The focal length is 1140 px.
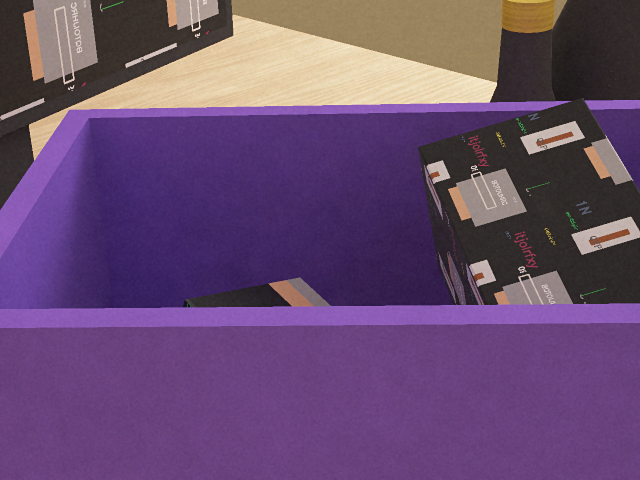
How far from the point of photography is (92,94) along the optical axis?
2.807ft

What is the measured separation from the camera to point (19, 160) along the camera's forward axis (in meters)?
0.819

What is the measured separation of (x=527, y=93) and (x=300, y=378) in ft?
1.152

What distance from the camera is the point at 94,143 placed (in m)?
0.527

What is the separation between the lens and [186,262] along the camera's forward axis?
1.816ft

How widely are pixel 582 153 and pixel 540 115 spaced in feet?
0.089

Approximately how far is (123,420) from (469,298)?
0.462ft

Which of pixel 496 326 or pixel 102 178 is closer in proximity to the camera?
pixel 496 326

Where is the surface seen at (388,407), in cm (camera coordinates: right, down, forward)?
(2.2, 5.3, 36.1)

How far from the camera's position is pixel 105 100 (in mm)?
1218

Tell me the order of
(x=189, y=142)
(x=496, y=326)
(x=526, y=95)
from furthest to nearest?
(x=526, y=95) → (x=189, y=142) → (x=496, y=326)

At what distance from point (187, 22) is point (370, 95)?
1.043 ft

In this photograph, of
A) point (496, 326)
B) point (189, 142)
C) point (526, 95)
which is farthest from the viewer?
point (526, 95)

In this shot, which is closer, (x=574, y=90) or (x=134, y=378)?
(x=134, y=378)

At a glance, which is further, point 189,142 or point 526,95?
point 526,95

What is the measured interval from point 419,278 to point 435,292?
0.011 m

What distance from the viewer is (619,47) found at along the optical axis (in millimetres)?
678

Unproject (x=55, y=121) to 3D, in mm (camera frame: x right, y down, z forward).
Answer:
(-271, -121, 1164)

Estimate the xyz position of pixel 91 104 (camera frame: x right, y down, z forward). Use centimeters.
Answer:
(-24.3, -14.4, 120.8)

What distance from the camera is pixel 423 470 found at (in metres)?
0.371

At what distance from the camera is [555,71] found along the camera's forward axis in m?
0.704

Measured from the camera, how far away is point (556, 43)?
701 mm

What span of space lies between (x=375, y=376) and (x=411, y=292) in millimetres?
203
